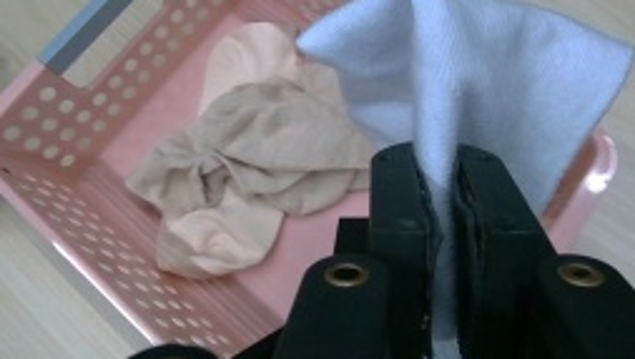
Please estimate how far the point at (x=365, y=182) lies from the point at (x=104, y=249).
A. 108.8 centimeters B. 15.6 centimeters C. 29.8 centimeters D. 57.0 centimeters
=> B. 15.6 centimeters
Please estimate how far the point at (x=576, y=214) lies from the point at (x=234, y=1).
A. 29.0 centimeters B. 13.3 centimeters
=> A. 29.0 centimeters
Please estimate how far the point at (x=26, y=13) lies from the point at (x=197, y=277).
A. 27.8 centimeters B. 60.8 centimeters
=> A. 27.8 centimeters
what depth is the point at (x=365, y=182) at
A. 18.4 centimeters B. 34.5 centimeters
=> B. 34.5 centimeters
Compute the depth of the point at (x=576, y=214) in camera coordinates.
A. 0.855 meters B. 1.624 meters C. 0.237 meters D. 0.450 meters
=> C. 0.237 meters
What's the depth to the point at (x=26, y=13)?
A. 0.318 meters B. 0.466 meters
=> B. 0.466 meters
